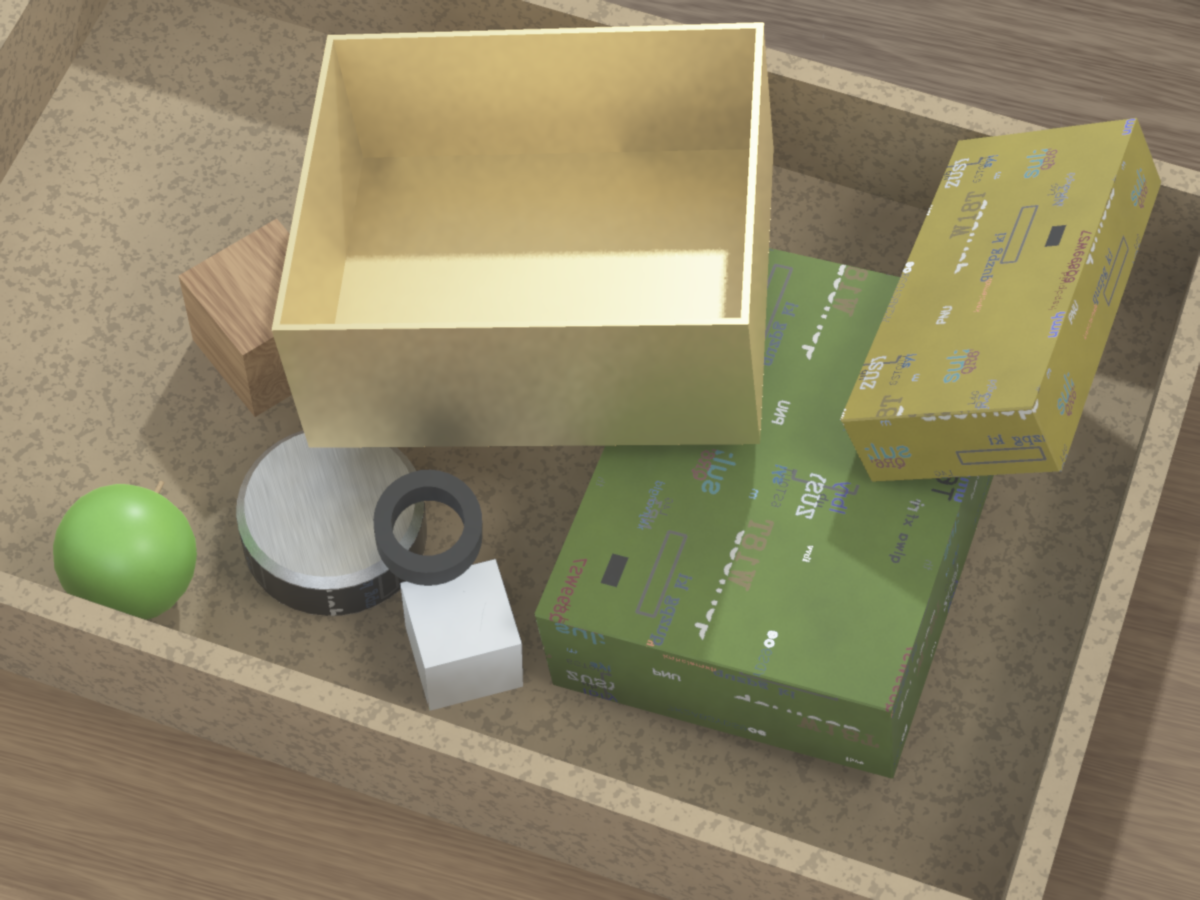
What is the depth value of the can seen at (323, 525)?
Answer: Looking through the camera, the can seen at (323, 525) is about 3.9 feet away.
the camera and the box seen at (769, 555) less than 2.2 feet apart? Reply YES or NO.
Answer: NO
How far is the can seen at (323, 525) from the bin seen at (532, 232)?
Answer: The distance from the can seen at (323, 525) to the bin seen at (532, 232) is 0.6 feet.
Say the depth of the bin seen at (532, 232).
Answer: Measured from the camera, the bin seen at (532, 232) is 4.1 feet away.
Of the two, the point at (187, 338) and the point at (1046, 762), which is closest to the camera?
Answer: Comparing how far the point at (187, 338) and the point at (1046, 762) are from the camera, the nearer is the point at (1046, 762).
